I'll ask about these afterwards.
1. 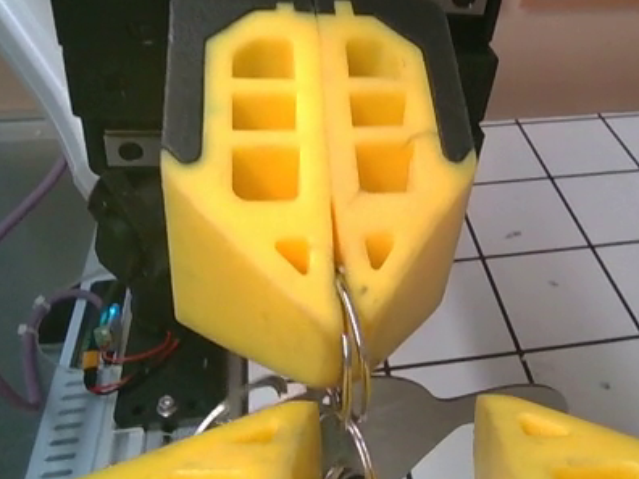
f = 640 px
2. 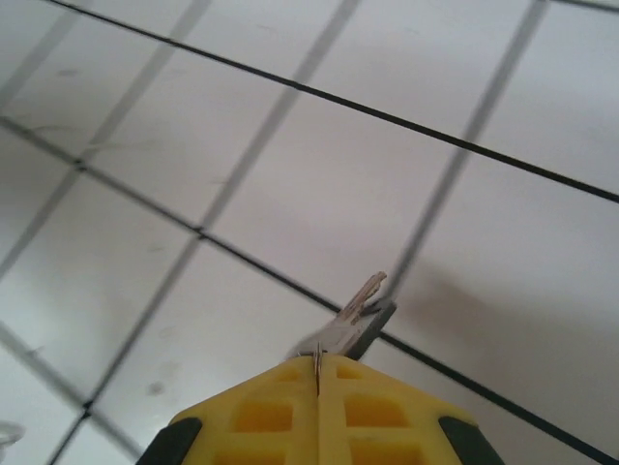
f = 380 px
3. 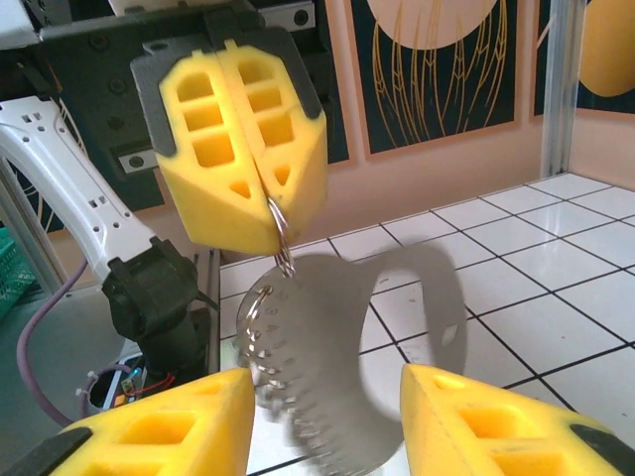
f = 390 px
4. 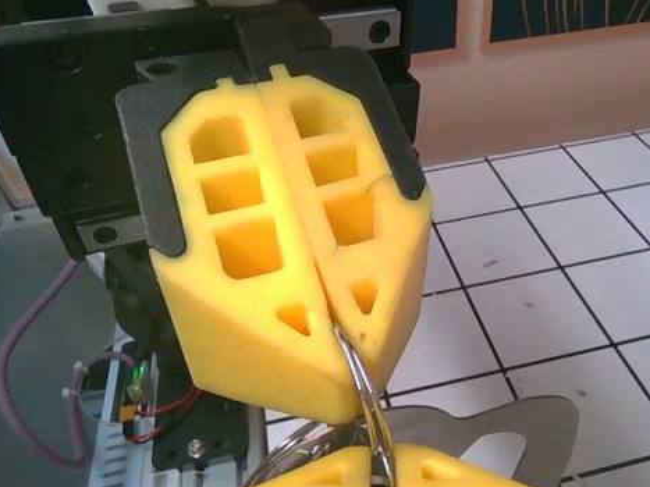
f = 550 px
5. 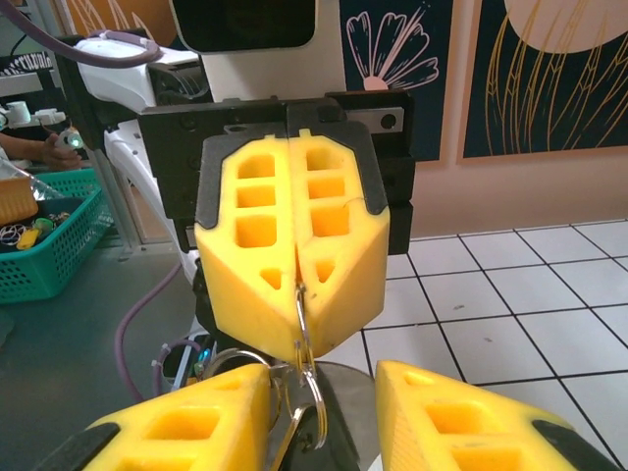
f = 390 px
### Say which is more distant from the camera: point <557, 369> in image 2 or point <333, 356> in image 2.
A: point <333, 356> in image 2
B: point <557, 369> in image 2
B

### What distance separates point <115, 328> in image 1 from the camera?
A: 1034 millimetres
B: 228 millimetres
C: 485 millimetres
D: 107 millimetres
C

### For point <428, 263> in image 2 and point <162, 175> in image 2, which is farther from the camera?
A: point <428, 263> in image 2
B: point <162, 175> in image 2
B

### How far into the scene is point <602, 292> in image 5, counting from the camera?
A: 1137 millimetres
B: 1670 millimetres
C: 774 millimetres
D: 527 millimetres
D

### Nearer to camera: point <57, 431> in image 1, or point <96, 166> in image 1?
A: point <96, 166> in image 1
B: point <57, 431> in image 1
A

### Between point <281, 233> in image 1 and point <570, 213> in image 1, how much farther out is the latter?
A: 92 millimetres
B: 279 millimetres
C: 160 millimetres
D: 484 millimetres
D

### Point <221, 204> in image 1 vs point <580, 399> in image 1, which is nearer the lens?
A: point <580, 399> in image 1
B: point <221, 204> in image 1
B

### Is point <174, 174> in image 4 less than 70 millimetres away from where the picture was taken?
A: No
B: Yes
A

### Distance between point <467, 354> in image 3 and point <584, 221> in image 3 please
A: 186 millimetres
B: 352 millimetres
B

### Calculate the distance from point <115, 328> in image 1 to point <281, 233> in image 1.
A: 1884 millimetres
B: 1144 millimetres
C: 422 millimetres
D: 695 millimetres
C

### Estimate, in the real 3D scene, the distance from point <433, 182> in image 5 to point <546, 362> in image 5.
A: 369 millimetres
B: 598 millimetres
A

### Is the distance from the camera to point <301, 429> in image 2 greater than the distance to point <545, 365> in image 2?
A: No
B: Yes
A

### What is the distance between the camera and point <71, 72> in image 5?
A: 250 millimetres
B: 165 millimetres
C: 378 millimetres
C

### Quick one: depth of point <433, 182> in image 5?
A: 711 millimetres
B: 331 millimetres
A

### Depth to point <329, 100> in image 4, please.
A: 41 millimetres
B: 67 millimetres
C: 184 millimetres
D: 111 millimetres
D

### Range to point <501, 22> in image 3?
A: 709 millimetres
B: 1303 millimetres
A

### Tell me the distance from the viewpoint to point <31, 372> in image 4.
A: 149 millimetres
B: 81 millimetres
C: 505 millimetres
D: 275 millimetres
C

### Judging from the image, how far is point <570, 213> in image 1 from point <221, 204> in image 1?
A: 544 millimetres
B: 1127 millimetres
A

